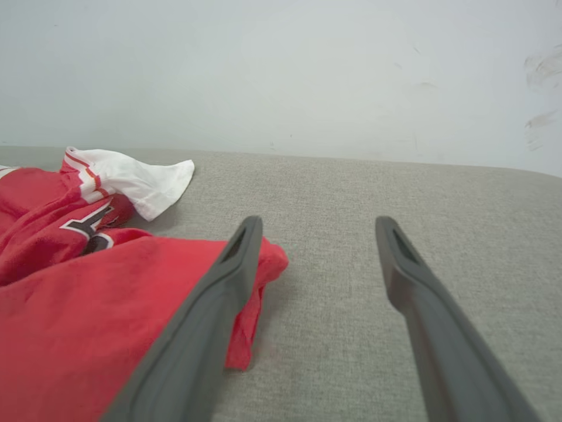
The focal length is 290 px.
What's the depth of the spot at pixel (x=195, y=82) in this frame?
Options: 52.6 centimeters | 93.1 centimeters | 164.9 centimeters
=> 52.6 centimeters
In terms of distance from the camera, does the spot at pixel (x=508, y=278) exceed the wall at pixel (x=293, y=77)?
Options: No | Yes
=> No
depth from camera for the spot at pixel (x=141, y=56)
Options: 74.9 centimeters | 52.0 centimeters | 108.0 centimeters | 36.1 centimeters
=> 52.0 centimeters
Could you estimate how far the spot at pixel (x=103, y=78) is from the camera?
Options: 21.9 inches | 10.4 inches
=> 21.9 inches
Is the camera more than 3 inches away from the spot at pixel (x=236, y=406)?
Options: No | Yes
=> Yes
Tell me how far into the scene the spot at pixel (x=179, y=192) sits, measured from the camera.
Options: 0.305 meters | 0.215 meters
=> 0.305 meters
